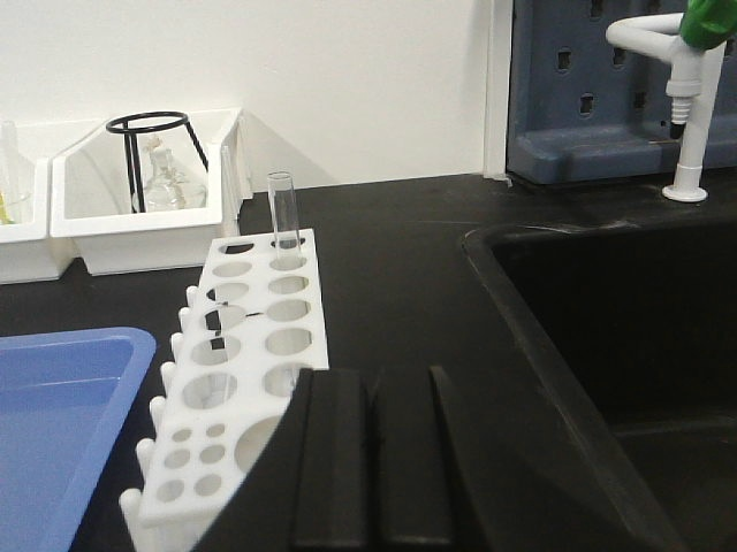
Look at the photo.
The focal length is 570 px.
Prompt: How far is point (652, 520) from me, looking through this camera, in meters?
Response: 0.281 meters

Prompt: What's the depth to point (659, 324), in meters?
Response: 0.641 meters

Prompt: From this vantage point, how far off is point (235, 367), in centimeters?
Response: 25.6 centimeters

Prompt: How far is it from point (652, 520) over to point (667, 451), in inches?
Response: 17.4 inches

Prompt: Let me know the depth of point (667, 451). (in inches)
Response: 26.0 inches

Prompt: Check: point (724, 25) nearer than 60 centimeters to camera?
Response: Yes

